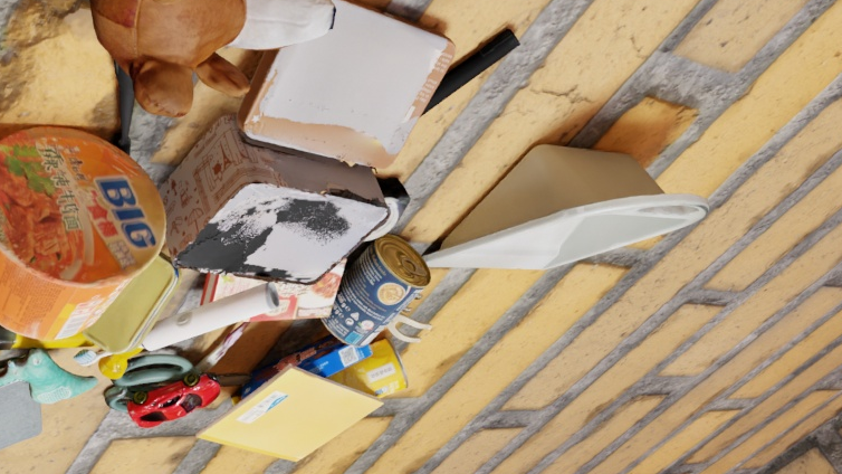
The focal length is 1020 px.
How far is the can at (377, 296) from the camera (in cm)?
112.3
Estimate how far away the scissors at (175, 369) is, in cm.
117.7
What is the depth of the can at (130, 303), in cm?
93.2
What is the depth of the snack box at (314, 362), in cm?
120.3
